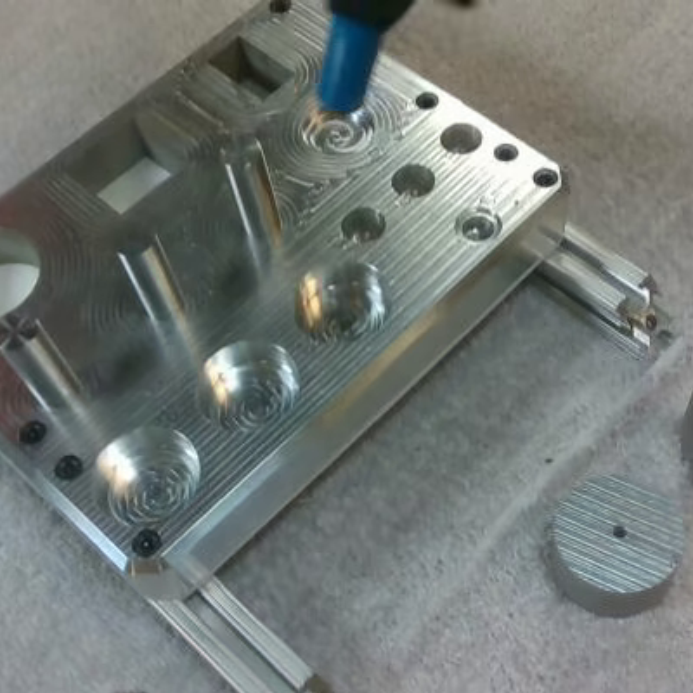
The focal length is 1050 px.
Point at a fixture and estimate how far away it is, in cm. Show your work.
Pixel: (255, 347)
Opposite edges: (76, 526), (483, 118)
Size in the image = √((483 - 76)² + (526 - 118)²) = 576 px
True size ≈ 24.4 cm
Distance from the camera = focal length × true size / size in the image = 1050 × 24.4 / 576 = 44.5 cm
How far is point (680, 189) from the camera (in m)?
0.511
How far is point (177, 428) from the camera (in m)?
0.403
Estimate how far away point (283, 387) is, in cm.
41.1
